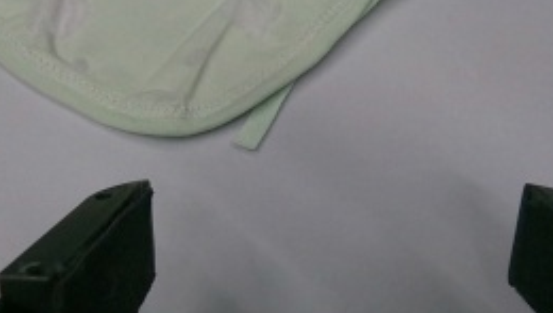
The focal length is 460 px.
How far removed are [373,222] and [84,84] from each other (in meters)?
0.10

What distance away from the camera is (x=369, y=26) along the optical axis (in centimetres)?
16.0

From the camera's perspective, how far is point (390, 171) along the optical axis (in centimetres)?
13.1

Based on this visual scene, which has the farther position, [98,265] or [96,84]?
[96,84]

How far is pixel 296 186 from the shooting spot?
0.13 meters

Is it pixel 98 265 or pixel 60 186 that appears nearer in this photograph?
pixel 98 265

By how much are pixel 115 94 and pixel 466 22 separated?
4.74 inches

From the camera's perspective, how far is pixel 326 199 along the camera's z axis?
12.8cm

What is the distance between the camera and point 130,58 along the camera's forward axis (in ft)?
0.51

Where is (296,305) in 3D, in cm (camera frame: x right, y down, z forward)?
(0.5, 3.7, 11.3)

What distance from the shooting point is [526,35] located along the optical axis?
15.6cm

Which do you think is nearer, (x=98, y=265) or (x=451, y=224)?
(x=98, y=265)

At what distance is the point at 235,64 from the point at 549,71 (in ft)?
0.33

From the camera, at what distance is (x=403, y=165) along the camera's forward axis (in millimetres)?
132

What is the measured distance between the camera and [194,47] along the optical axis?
155 mm

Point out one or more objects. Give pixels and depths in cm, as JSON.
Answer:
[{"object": "hem", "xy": [158, 11], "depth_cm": 16.5}]

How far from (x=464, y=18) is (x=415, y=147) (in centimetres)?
5.9

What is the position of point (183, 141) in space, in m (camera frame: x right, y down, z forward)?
(-0.028, -0.004, 0.139)
